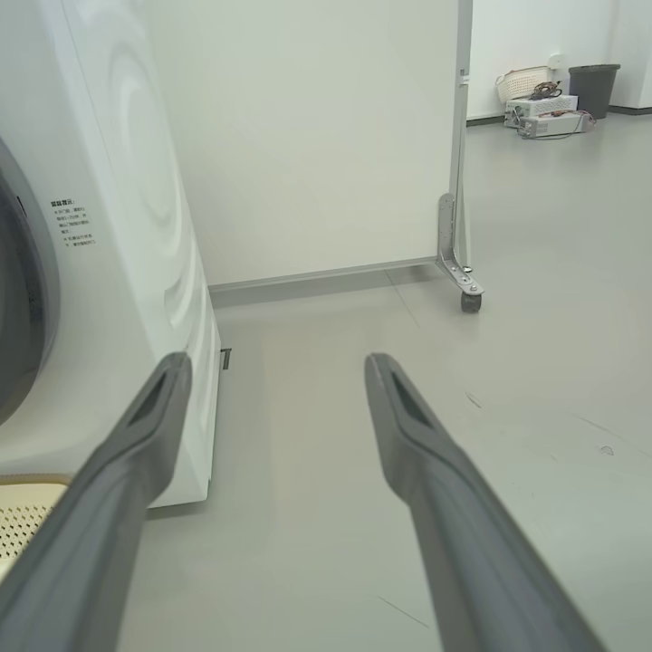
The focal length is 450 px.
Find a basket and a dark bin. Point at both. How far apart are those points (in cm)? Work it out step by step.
Basket: pixel (516, 84), depth ≈ 254.2 cm
Dark bin: pixel (592, 78), depth ≈ 228.6 cm
Gap across the image ≈ 29.3 cm
Depth gap = 254.2 − 228.6 = 25.6 cm
Total distance = √(gap across the image² + depth gap²) = √(29.3² + 25.6²) = 38.9 cm
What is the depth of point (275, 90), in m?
0.877
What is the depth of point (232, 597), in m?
0.561
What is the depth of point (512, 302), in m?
1.045
